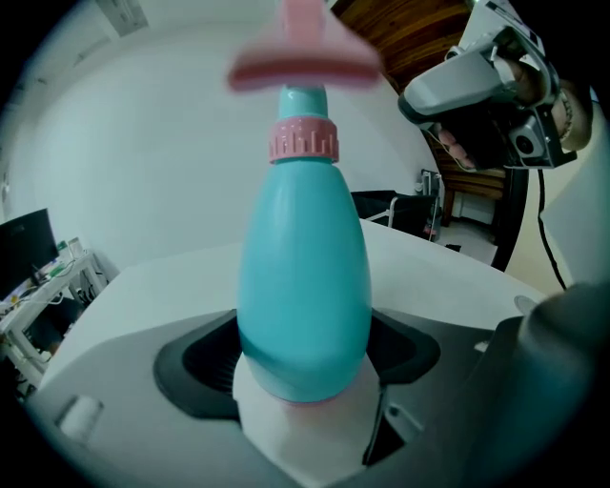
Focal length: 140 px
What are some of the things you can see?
Spray bottle, white table, monitor, desk, hand-held device

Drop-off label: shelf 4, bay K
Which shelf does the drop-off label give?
Shelf 4

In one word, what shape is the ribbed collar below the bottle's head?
Cylindrical

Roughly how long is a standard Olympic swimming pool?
50 metres

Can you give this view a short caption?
A gripper holds a spray bottle in a white-walled room.

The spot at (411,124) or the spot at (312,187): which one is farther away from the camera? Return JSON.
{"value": "spot at (411,124)"}

